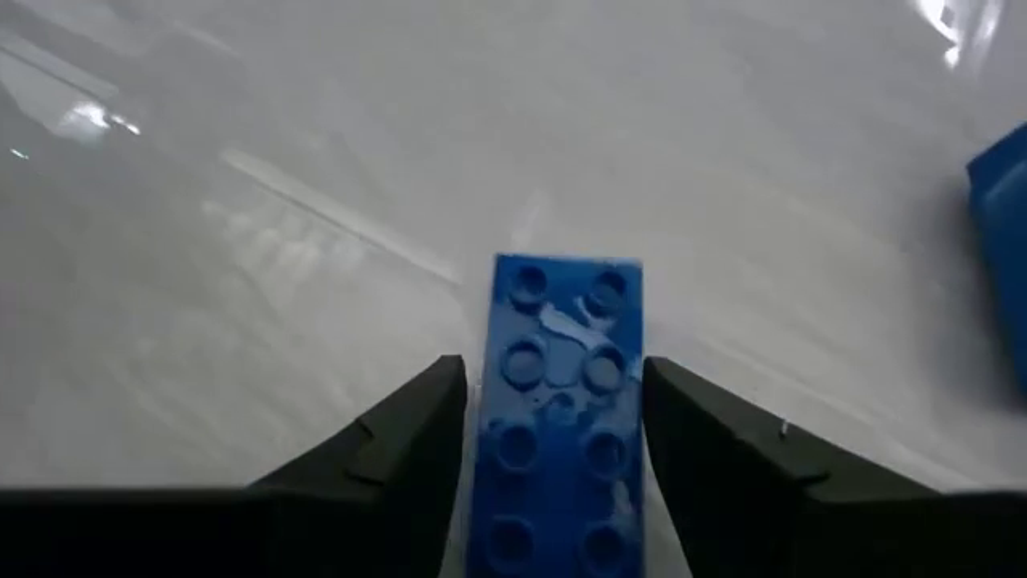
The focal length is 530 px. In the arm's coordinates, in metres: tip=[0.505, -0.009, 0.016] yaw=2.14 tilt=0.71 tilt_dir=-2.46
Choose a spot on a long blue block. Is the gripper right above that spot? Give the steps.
Long blue block: pixel (557, 410)
Spot straight below the gripper: (563, 380)
Error right in the image: about -0.001 m
Error up in the image: about -0.007 m
Image right, in the arm's axes = (cos(yaw), sin(yaw)) = (cos(2.14), sin(2.14)) = (-0.539, 0.842)
Image up, in the arm's axes = (-sin(yaw), cos(yaw)) = (-0.842, -0.539)
Move = error right * image right + error up * image up = -0.001 * (-0.539, 0.842) + (-0.007) * (-0.842, -0.539) = (0.006, 0.003) m
Goal = tip + move = (0.505, -0.009) + (0.006, 0.003) = (0.511, -0.006) m
Length of the move = sqrt(0.006^2 + 0.003^2) = 0.007 m
Lined up (within 0.02 m)? 0.007 < 0.02, so yes
